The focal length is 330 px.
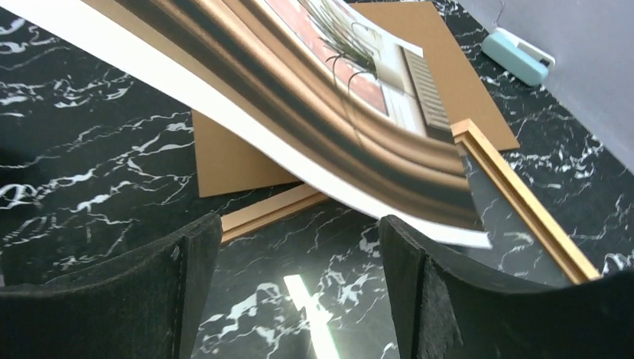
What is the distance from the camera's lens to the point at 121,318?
0.231 ft

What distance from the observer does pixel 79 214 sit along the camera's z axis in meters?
0.322

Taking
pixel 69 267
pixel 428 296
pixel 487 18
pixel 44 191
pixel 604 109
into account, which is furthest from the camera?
pixel 487 18

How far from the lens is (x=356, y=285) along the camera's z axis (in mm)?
324

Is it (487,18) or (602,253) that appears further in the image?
(487,18)

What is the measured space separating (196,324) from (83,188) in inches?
11.65

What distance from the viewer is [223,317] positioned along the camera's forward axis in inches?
11.60

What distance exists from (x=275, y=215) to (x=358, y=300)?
4.53 inches

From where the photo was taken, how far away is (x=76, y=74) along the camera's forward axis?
404 millimetres

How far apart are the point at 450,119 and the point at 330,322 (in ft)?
0.989

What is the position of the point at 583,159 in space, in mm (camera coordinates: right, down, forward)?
(359, -27, 444)

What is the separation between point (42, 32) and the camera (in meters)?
0.429

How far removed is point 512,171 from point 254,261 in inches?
12.24

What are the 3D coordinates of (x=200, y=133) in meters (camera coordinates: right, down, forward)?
(-0.134, -0.053, 0.381)

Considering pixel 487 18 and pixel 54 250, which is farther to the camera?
pixel 487 18

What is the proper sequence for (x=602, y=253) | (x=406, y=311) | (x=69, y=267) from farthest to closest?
(x=602, y=253) → (x=69, y=267) → (x=406, y=311)

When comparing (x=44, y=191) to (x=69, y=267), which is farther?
(x=44, y=191)

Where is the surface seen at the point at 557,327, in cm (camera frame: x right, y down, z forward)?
(3.4, 2.1, 4.6)

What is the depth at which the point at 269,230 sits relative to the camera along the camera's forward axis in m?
0.339

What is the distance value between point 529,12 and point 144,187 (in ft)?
1.963

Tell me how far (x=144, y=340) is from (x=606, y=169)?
564 mm

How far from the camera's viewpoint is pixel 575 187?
0.418 metres

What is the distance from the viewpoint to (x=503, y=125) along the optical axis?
45.0cm
